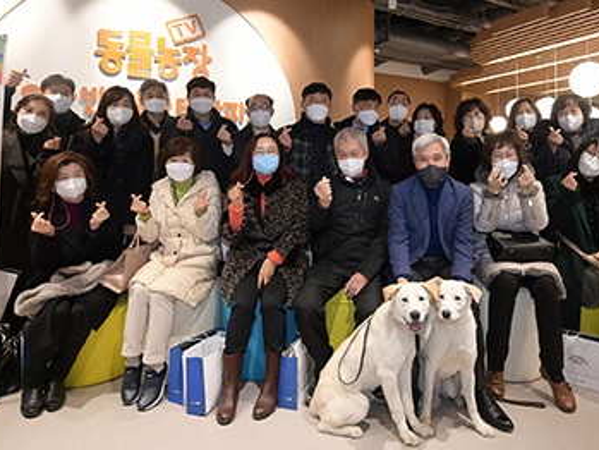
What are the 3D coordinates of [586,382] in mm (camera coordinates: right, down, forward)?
(1685, 924, 2835)

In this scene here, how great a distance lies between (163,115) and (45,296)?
147 centimetres

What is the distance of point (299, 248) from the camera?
9.98 ft

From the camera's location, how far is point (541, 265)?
280cm

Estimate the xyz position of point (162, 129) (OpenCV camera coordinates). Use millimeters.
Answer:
(-945, -666, 3686)

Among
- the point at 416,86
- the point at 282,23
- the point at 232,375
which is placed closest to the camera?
the point at 232,375

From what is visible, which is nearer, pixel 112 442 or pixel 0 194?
pixel 112 442

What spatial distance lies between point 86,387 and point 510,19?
20.3ft

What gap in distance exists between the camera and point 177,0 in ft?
15.1

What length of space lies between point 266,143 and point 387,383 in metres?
1.51

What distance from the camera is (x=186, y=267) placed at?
3079mm

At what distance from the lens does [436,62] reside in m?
9.55

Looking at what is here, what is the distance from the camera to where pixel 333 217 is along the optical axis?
3001mm

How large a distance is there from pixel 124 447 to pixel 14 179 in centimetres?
174

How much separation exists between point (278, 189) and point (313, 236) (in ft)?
1.18

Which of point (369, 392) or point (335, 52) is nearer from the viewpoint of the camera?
point (369, 392)

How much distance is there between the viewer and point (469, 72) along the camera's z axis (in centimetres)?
914

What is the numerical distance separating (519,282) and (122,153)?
2.60m

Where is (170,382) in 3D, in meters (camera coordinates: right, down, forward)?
(-0.70, 0.87, 2.91)

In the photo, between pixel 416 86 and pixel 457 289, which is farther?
pixel 416 86

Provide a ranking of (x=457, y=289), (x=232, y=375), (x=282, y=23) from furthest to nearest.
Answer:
1. (x=282, y=23)
2. (x=232, y=375)
3. (x=457, y=289)

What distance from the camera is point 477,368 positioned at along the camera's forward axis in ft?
8.38

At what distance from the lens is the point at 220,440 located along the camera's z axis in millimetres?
2458
